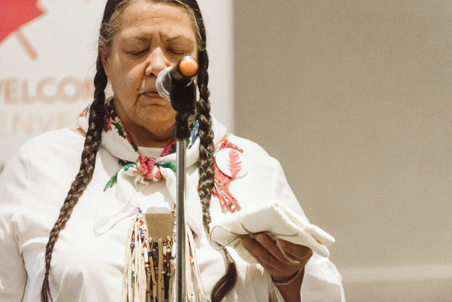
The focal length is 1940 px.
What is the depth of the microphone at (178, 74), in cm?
301.3
